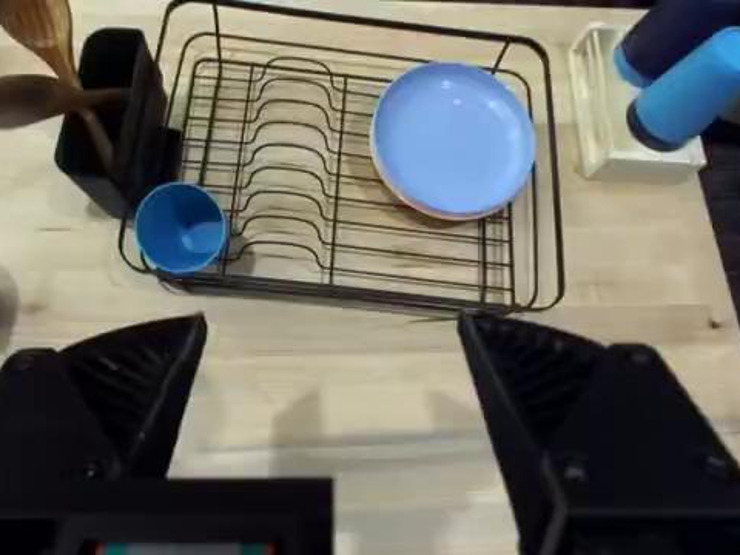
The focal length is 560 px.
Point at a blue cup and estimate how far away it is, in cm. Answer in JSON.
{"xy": [182, 232], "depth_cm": 56.3}
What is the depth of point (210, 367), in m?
0.553
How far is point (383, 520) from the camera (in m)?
0.525
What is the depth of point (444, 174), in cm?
60.0
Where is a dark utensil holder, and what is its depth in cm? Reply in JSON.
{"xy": [117, 67], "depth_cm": 54.2}
